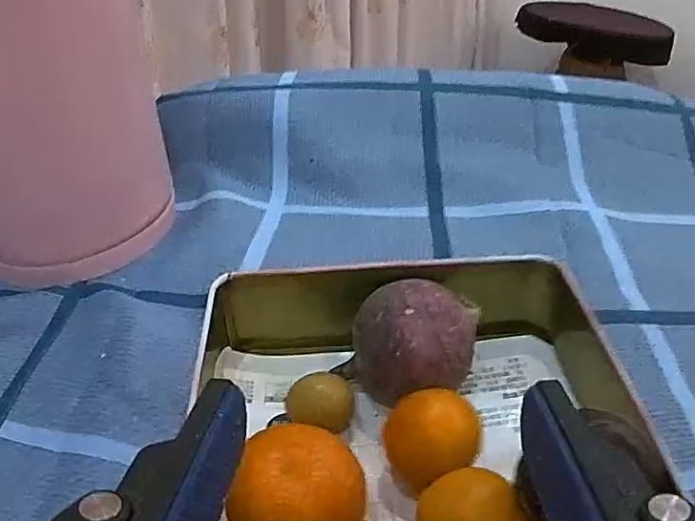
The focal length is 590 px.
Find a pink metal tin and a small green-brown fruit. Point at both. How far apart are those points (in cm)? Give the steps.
Pink metal tin: pixel (603, 347), depth ~ 20.4 cm
Small green-brown fruit: pixel (319, 400), depth ~ 21.4 cm
Offset across the image ~ 10.7 cm
Depth offset = 21.4 - 20.4 = 1.0 cm
Distance = sqrt(offset across the image**2 + depth offset**2) = sqrt(10.7**2 + 1.0**2) = 10.7 cm
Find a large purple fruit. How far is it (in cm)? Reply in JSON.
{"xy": [414, 343], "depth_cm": 21.3}
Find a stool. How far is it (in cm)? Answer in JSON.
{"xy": [594, 35], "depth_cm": 188.9}
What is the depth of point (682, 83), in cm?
232.0
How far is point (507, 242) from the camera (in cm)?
34.6
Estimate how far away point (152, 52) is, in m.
1.099
